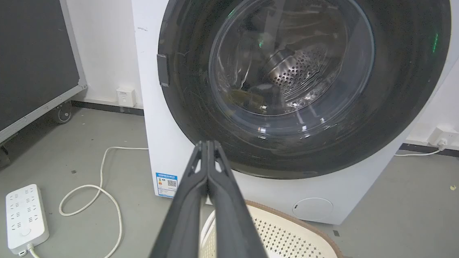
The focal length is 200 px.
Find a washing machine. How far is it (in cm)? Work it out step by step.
Pixel: (294, 75)
Edge pixels: (144, 108), (423, 108)
Size in the image = 423 - 144 = 279 px
Physical size ~ 56.3 cm
Depth = focal length * physical size / size in the image = 200 * 56.3 / 279 = 40.4 cm
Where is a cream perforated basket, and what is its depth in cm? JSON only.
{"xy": [304, 254], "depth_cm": 50.8}
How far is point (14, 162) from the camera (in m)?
0.82
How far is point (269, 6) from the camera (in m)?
0.35
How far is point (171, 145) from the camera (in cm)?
54.2
